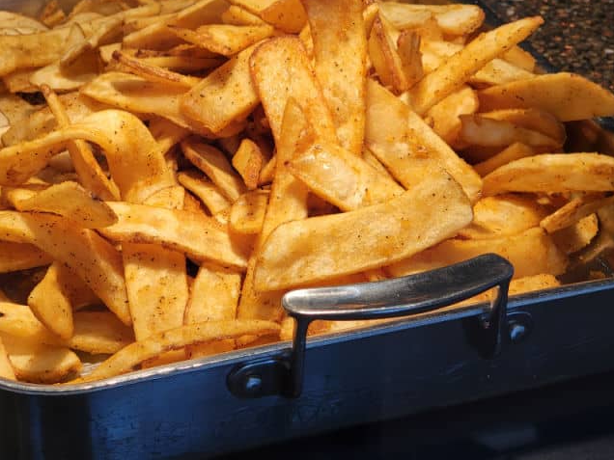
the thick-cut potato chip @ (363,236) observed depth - 61.6 centimeters
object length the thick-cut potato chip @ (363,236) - 9.5 centimeters
